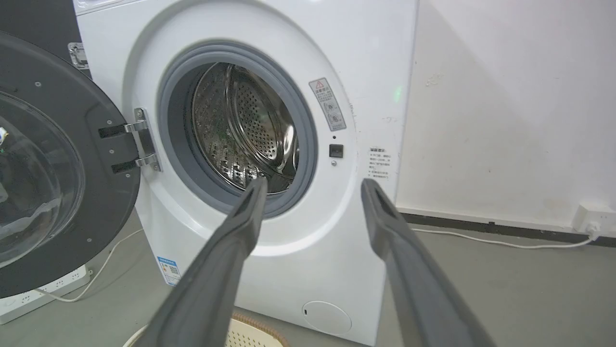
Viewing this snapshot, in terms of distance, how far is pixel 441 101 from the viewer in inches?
28.78

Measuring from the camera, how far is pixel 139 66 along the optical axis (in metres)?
0.444

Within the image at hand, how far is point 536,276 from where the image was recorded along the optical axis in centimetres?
69.9

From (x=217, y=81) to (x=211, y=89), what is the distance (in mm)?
23

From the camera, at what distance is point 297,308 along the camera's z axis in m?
0.561

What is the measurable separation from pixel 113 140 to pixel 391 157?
1.676 ft

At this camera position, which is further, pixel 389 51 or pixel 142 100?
pixel 142 100

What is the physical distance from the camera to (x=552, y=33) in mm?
594

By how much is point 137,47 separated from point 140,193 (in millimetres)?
321

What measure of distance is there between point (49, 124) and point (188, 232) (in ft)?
1.044

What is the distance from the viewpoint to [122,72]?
1.461 feet

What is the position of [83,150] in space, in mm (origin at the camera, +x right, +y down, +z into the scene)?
(-415, -73, 421)

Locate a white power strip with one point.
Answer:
(29, 297)

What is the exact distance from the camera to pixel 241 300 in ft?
2.017

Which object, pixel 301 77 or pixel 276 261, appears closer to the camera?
pixel 301 77

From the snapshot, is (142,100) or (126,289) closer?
(142,100)

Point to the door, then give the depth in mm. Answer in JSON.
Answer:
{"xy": [53, 182], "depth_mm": 420}

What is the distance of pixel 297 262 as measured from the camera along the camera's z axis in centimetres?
49.3

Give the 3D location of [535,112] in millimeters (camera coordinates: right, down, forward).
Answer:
(667, -228, 678)
